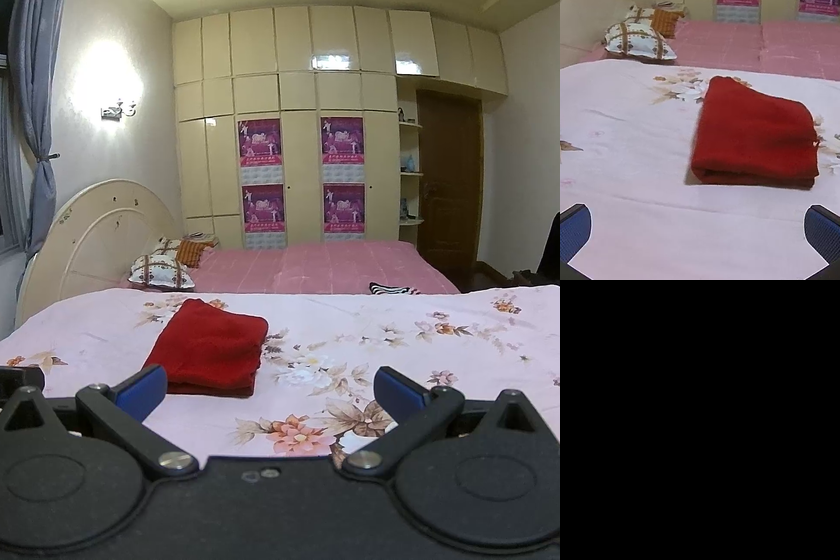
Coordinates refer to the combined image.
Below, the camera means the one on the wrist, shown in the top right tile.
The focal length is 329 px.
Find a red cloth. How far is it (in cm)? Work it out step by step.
Position in the image: (753, 133)
Edges: (695, 129), (817, 135)
Size in the image = sqrt((817 - 695)^2 + (135 - 129)^2) = 122 px
True size: about 22.0 cm
Depth = focal length * true size / size in the image = 329 * 22.0 / 122 = 59.3 cm
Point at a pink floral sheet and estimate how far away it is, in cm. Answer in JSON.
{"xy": [620, 150], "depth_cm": 60.8}
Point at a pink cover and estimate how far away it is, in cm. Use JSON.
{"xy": [786, 41], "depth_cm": 181.8}
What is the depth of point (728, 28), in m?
2.293
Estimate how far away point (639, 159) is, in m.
0.583
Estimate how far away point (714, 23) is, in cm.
242.0
